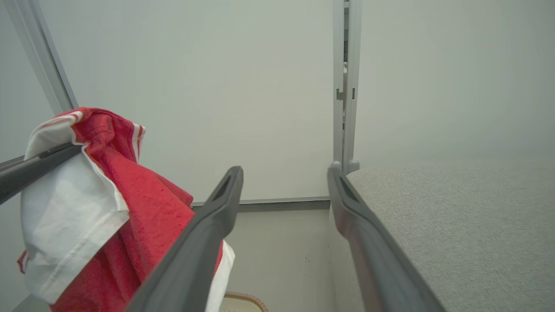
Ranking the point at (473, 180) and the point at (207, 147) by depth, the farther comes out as the point at (207, 147).
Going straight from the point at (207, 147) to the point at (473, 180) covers 30.3 inches.
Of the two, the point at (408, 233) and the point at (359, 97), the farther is the point at (359, 97).
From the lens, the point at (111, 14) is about 25.5 inches away.
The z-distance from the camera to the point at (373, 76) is 26.6 inches.
